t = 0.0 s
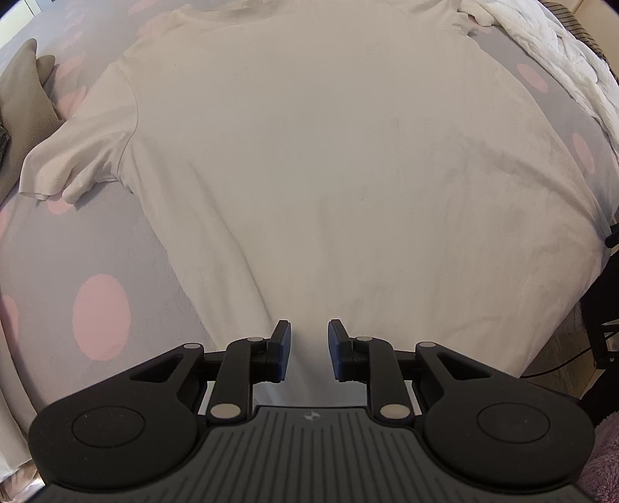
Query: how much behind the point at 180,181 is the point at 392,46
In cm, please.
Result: 5.7 cm
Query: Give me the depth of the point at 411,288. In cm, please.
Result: 20.0 cm
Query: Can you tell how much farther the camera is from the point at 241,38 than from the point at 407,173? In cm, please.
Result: 3.6 cm
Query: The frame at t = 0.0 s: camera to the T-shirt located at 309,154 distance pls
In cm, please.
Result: 22.4 cm
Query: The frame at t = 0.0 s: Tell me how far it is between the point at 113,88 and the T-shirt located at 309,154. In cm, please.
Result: 26.2 cm
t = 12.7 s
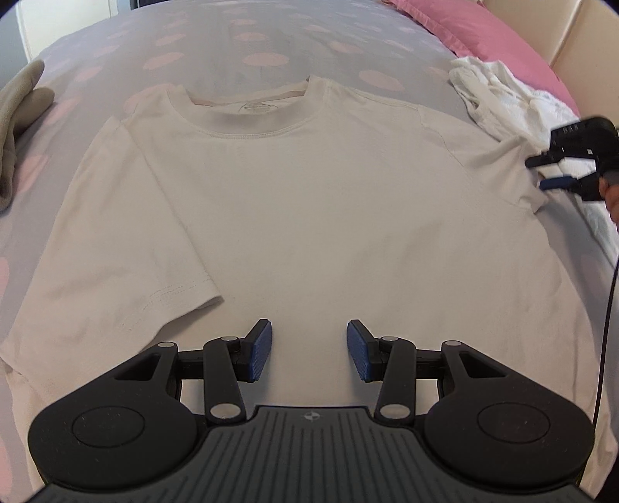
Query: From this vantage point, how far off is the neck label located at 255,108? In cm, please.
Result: 25.4 cm
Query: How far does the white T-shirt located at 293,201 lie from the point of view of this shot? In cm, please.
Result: 20.8 cm
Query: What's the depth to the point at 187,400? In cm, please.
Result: 12.6 cm
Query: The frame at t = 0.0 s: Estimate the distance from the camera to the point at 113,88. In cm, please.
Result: 23.8 cm
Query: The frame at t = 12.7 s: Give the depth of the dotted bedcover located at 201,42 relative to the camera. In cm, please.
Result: 38.1 cm
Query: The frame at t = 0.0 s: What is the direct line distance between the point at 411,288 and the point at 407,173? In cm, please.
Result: 9.6 cm
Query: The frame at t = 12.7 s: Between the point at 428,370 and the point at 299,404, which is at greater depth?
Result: the point at 299,404
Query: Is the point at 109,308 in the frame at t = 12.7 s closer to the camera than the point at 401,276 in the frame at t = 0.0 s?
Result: yep
